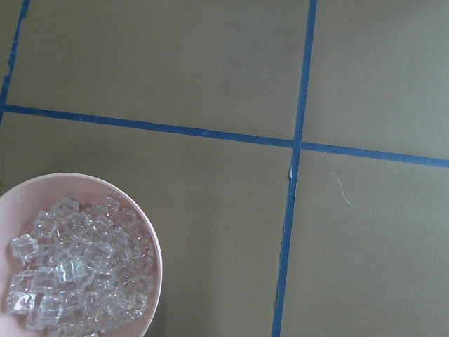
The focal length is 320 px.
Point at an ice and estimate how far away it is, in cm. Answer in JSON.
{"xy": [24, 245], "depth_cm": 37.2}
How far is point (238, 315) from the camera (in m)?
0.399
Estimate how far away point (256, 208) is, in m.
0.415
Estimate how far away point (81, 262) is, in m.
0.354
